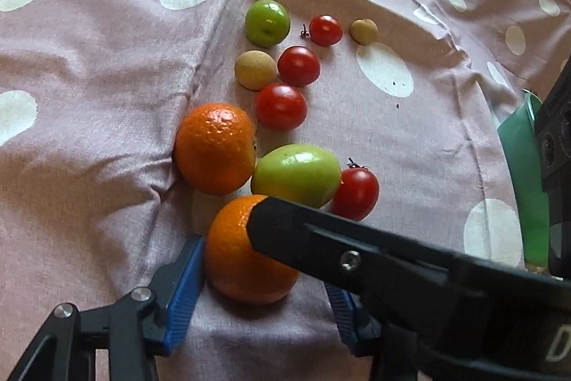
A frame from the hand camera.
Q1. What does the red cherry tomato at <280, 104> measure across?
A1. I'd estimate 30mm.

Q2. How far away from the viewer does the red cherry tomato at <280, 104> sit?
A2. Maybe 152mm.

Q3. Which sits closer to the camera, the orange at <237, 271> or the green apple at <267, 22>, in this frame?
A3. It looks like the orange is nearer.

